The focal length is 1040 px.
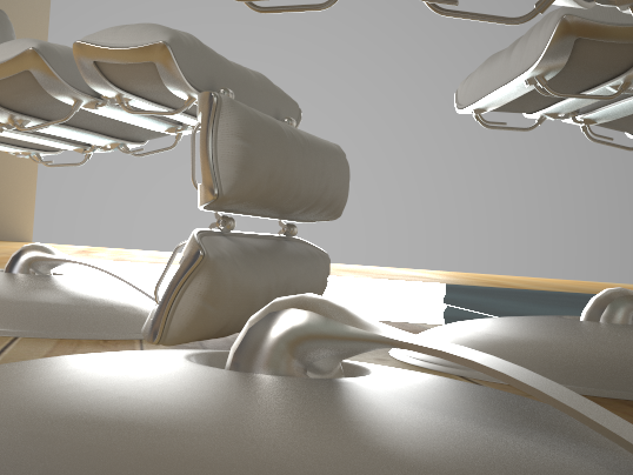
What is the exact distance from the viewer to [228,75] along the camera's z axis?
53.4 inches

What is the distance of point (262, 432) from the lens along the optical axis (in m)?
0.48

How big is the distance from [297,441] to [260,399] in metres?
0.06

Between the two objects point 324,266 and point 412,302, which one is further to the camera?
point 412,302

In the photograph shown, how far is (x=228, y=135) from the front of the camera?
1149 mm

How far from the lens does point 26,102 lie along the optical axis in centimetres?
129

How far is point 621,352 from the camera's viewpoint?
3.95 ft

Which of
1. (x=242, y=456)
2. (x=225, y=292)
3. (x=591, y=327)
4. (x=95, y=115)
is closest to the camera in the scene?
(x=242, y=456)

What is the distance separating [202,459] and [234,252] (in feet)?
2.63

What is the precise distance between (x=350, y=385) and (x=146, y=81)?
0.73 meters

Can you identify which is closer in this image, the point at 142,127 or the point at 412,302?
the point at 142,127

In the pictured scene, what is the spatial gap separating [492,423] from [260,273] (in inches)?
30.0

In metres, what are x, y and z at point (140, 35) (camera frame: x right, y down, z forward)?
(-0.20, -0.23, 1.18)

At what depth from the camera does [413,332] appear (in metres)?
1.80

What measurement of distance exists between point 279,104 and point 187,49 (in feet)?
1.21

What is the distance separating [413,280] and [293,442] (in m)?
4.25

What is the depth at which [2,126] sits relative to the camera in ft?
4.45

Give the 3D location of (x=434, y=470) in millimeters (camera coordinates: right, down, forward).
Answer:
(51, 101, 464)

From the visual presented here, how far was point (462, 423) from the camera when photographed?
54 centimetres

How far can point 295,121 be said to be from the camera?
5.45ft

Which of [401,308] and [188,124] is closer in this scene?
[188,124]

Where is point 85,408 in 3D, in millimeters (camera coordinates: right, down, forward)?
(-113, 84, 504)

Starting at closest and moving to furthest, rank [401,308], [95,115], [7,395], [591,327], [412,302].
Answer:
[7,395] → [591,327] → [95,115] → [401,308] → [412,302]
